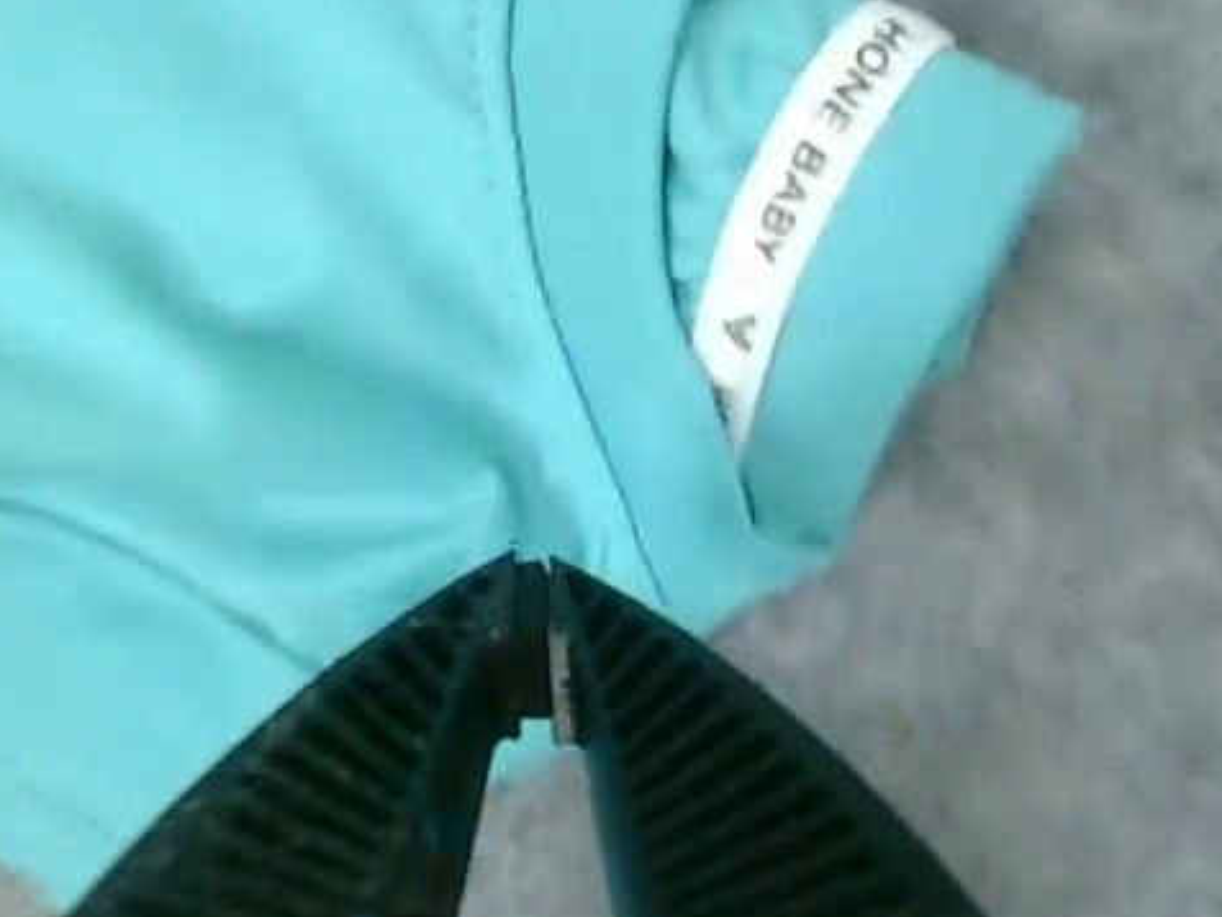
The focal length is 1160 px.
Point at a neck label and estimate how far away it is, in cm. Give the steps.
Pixel: (797, 175)
Edges: (711, 383), (900, 6)
Size in the image = √((900 - 711)² + (383 - 6)²) = 422 px
Physical size ≈ 4.9 cm
Distance = focal length · physical size / size in the image = 1160 · 4.9 / 422 = 13.5 cm
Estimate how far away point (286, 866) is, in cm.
9.0
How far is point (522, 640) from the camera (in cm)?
12.7
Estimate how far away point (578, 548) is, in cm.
16.7
